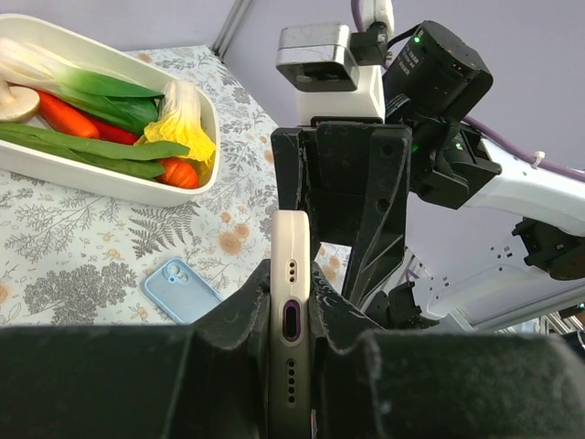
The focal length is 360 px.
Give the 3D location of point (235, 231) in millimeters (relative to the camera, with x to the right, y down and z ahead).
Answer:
(-108, 17, 660)

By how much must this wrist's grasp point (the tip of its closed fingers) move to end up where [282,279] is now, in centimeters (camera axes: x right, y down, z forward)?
(-0.1, -0.3, -4.7)

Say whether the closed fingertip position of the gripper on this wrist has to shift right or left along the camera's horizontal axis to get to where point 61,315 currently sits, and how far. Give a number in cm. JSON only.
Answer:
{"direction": "left", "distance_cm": 28.5}

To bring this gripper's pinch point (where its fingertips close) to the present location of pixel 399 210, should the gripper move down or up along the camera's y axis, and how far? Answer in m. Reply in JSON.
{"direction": "up", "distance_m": 0.027}

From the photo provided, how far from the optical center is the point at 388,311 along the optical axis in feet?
2.20

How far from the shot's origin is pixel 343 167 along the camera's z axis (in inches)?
9.56

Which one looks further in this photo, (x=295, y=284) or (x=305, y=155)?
(x=305, y=155)

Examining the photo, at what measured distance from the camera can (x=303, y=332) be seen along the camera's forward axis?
0.315ft

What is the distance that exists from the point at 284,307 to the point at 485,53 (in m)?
0.77

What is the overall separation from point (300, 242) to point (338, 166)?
14.5cm

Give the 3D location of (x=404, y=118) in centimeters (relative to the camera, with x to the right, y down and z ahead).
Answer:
(8.7, -8.2, 28.0)

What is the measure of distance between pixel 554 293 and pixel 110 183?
3.044 feet

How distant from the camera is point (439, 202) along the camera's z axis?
331 mm

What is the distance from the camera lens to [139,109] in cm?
59.0

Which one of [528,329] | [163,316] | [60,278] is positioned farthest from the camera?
[528,329]

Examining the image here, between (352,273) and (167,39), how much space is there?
83.0cm

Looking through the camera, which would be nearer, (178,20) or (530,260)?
(530,260)

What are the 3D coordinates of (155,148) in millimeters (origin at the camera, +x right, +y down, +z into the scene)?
(-210, -113, 541)

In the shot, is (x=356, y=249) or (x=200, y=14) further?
(x=200, y=14)

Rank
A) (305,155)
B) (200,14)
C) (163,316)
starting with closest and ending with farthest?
(305,155) < (163,316) < (200,14)

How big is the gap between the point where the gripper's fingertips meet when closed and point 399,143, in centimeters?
10.7

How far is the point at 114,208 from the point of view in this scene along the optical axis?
0.55 meters

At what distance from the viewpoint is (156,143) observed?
21.62 inches

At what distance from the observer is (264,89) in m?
0.97

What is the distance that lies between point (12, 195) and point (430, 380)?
59.6 centimetres

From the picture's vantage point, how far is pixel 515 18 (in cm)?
63.9

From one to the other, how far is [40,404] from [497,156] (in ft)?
1.29
